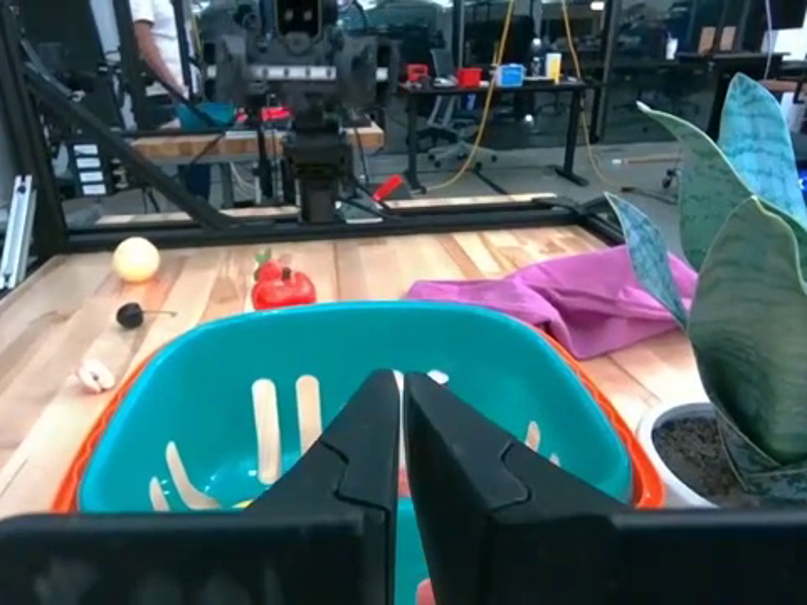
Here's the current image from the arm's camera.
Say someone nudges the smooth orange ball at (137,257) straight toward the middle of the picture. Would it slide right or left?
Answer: right
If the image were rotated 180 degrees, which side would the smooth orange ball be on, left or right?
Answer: right
